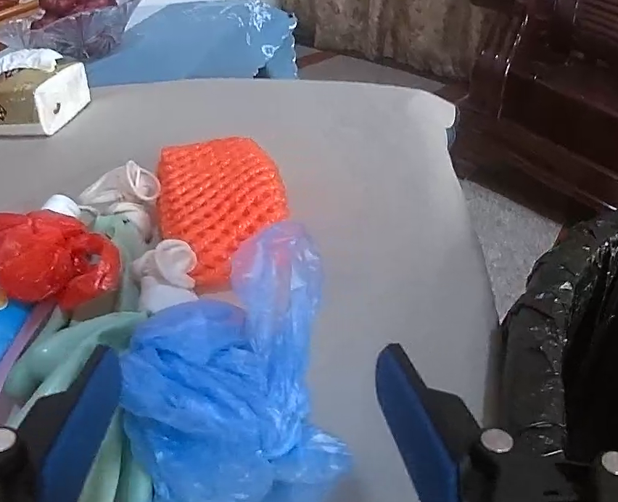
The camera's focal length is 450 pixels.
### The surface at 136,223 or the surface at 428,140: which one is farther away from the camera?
the surface at 428,140

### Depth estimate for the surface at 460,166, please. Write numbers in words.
forty-nine inches

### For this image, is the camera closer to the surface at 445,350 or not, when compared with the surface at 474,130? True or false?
true

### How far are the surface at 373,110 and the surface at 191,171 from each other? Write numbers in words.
eight inches

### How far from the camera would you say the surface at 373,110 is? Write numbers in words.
sixteen inches

